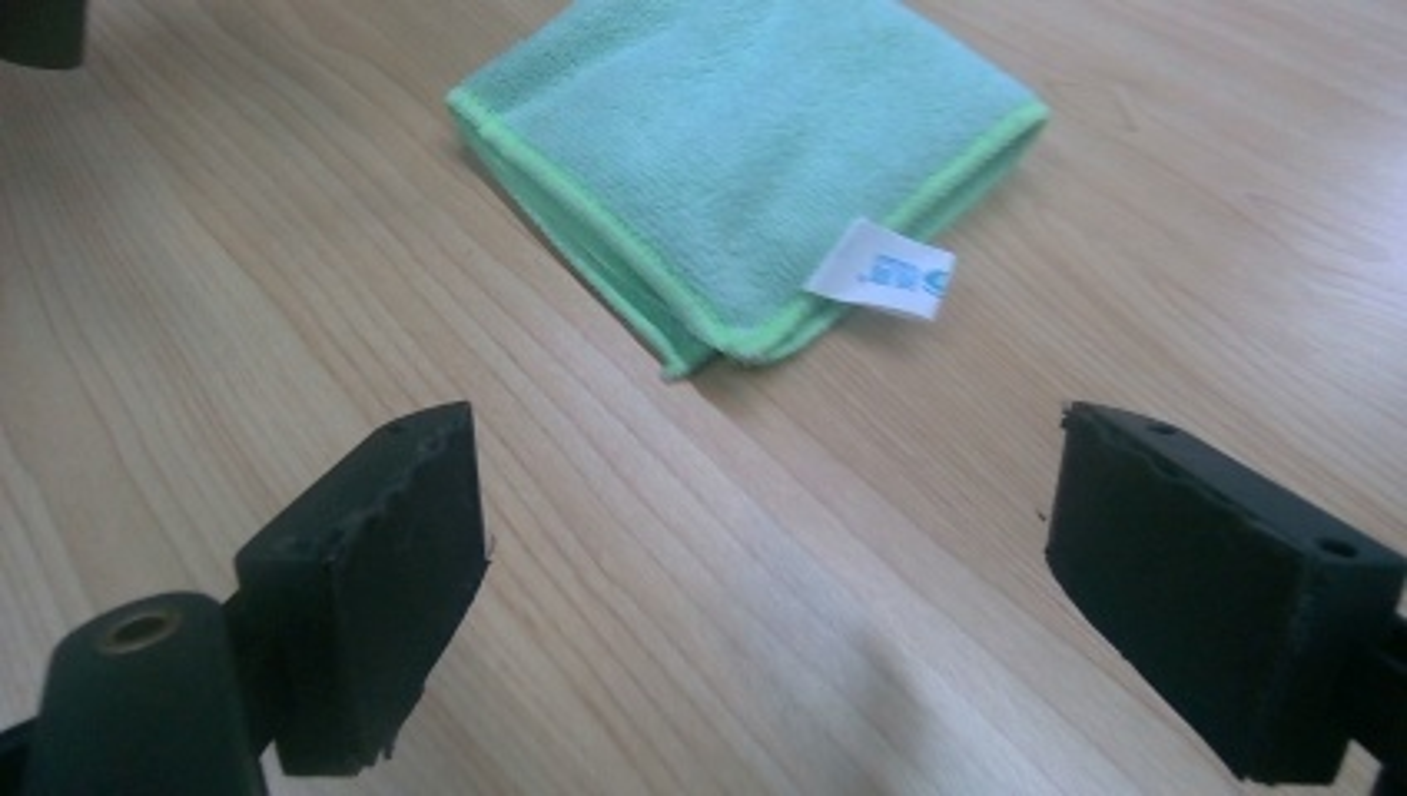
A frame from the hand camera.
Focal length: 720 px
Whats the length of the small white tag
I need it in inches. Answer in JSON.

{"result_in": 1.2}

